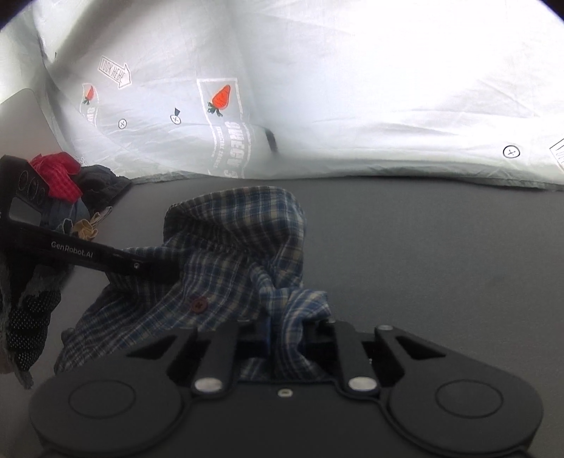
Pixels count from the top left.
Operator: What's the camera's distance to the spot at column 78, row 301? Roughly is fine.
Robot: 320 mm
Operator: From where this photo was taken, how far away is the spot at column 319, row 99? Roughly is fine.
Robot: 320 mm
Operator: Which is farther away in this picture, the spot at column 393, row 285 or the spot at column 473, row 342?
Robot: the spot at column 393, row 285
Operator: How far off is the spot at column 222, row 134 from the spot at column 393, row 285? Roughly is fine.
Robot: 376 mm
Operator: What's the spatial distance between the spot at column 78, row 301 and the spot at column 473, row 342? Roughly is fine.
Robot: 512 mm
